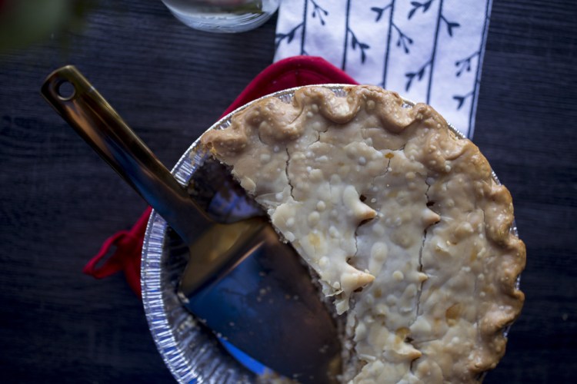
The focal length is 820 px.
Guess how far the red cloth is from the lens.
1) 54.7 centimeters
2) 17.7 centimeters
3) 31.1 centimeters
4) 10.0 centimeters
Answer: 1
